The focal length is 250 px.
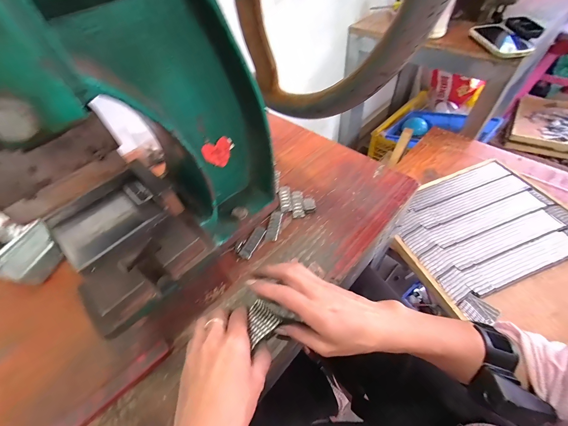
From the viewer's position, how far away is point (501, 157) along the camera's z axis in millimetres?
738

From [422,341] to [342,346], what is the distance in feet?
0.266

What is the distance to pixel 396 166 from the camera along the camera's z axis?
2.508ft

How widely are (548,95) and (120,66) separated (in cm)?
260.6

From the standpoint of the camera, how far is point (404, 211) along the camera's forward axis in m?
0.594

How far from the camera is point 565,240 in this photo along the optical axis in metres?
0.526

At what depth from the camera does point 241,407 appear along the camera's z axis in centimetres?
20.0

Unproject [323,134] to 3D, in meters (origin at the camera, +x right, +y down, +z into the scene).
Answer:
(0.190, -0.375, 1.189)

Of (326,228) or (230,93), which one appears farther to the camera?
(326,228)

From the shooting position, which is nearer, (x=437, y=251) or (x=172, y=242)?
(x=172, y=242)

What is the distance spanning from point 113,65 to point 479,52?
84.5 centimetres

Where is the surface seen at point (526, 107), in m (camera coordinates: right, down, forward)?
(1.218, -0.530, 1.256)

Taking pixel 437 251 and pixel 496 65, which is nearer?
pixel 437 251

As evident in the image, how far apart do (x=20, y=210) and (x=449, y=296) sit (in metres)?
0.621

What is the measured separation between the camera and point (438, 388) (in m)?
0.373

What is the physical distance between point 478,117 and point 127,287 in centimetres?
108.0

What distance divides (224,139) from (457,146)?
743 mm

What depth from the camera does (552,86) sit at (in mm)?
1705

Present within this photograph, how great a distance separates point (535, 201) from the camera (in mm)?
587

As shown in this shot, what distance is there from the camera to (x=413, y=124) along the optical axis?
1.175 metres

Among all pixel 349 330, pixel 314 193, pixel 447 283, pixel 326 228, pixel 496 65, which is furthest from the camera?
pixel 496 65

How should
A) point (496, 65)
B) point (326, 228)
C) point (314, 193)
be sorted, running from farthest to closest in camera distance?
point (496, 65) → point (314, 193) → point (326, 228)

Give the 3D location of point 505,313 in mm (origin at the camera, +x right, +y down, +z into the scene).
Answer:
(412, 187, 465)
